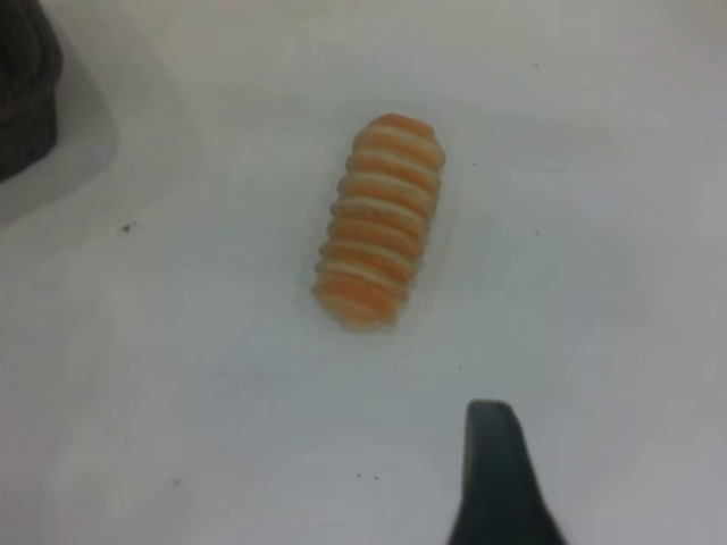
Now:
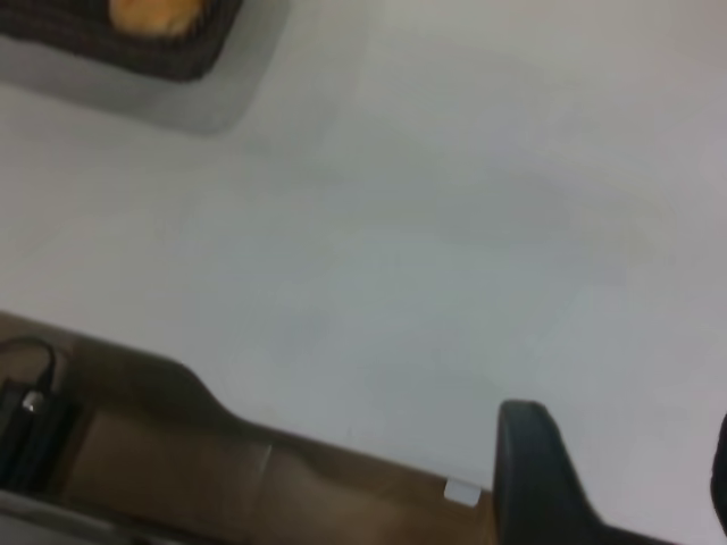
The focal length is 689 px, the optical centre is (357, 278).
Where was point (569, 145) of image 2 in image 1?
[544, 308]
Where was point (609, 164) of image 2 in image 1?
[591, 322]
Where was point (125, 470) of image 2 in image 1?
out of view
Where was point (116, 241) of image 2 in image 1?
[51, 501]
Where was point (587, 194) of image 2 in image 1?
[574, 362]
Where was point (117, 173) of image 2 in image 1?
[47, 418]
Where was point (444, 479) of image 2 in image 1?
out of view
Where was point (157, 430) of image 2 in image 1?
out of view
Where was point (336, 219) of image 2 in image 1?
[298, 434]
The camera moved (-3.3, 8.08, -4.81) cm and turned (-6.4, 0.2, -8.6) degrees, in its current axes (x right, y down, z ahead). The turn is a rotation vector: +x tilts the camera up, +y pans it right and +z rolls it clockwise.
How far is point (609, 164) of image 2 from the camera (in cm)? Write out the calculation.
In image 1: (591, 322)
Lens distortion: small
With the camera's turn undone = (591, 322) rotated by (6.4, -0.2, 8.6) degrees = (584, 279)
Disparity in y = 279 − 164 = 115 px
Pixels from centre = 279 − 278 = 1 px
Depth = (focal length × move down − pixels from centre × move ahead) / disparity = (689 × 8.08 − 1 × (-4.81)) / 115 = (5567.12 − (-4.81)) / 115 = 5571.93 / 115 = 48.5 cm
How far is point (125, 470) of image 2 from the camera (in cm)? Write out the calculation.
In image 1: out of view, so can't triangulate
Depth ≈ 126.8 cm
